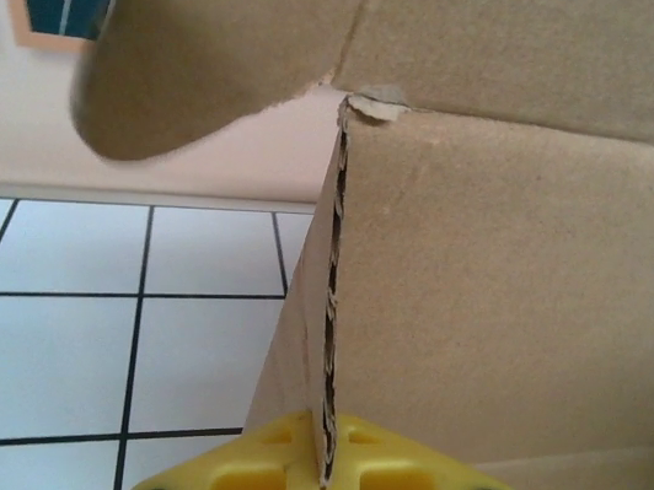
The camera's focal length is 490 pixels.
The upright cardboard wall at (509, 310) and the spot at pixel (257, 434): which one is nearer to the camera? It's the spot at pixel (257, 434).
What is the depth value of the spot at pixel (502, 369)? Maybe 159 mm.
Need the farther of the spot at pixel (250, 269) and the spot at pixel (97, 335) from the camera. The spot at pixel (250, 269) is the more distant one.
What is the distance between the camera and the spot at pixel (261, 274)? Close to 358 mm.
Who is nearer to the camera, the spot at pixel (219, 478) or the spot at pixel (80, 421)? The spot at pixel (219, 478) is closer to the camera.
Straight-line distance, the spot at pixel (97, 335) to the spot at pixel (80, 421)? It comes to 57 mm.
